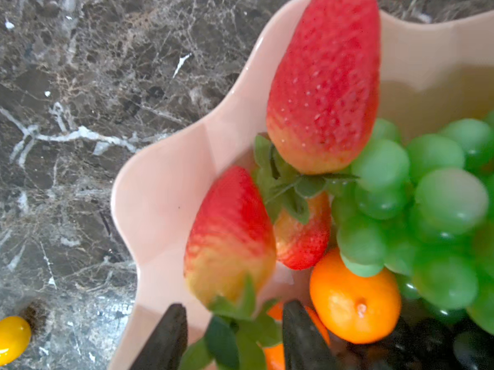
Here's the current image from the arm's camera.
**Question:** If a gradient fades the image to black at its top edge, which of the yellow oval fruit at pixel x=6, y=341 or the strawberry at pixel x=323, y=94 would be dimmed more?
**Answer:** the strawberry

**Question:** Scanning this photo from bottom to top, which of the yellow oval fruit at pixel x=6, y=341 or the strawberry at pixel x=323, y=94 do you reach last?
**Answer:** the strawberry

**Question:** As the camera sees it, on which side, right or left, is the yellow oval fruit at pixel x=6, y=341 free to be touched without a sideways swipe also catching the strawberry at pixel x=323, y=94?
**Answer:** left

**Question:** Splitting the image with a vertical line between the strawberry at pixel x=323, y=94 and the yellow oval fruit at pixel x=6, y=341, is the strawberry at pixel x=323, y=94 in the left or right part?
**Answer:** right

